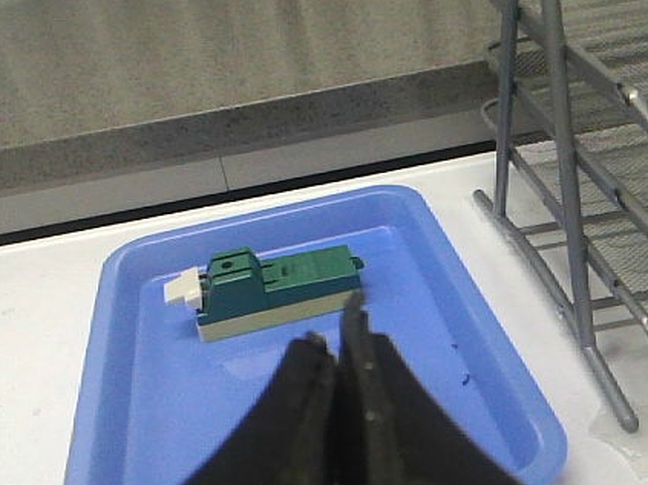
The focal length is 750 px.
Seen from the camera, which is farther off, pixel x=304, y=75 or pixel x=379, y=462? pixel x=304, y=75
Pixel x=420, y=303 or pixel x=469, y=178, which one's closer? pixel x=420, y=303
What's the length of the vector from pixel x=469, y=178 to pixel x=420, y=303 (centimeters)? 18.7 centimetres
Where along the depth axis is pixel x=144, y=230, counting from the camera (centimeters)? 69.0 centimetres
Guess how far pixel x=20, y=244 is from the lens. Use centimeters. 70.4 centimetres
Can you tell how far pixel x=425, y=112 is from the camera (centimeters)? 68.6 centimetres
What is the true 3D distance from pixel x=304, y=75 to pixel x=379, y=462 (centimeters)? 64.8 centimetres
